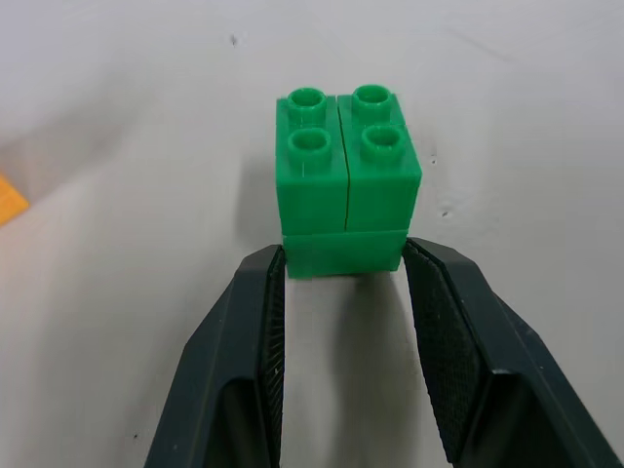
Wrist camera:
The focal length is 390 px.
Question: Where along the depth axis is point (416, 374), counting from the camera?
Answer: approximately 9.3 cm

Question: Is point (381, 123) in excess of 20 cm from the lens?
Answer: no

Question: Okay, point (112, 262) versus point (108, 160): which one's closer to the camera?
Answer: point (112, 262)

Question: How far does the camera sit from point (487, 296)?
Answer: approximately 6.9 cm

